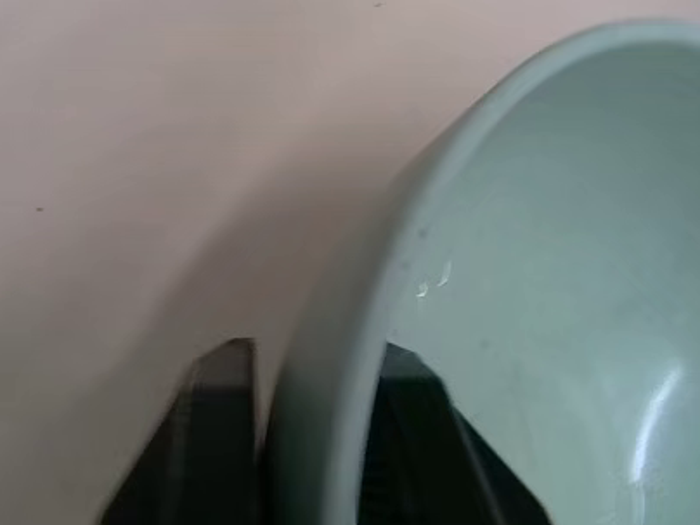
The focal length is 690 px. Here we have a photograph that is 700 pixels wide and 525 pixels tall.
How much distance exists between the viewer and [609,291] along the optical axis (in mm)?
137

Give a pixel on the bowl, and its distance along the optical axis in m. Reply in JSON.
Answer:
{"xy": [588, 321], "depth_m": 0.137}

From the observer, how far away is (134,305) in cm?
12.2

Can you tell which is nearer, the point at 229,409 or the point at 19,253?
the point at 229,409

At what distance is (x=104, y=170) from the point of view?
13.0 cm

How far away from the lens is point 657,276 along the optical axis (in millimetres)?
139

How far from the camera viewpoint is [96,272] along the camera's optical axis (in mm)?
122

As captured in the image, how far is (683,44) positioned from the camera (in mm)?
88

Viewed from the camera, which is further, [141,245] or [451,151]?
[141,245]

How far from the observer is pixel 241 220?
0.134m

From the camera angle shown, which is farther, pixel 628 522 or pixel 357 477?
pixel 628 522

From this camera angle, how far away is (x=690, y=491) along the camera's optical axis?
0.145m

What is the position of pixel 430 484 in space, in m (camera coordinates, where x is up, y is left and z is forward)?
(-0.020, -0.007, 0.063)

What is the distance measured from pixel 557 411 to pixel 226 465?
91 mm

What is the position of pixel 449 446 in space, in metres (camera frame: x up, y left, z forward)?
(-0.018, -0.009, 0.066)

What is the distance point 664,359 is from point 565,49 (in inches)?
3.55

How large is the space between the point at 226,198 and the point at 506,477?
0.086 m
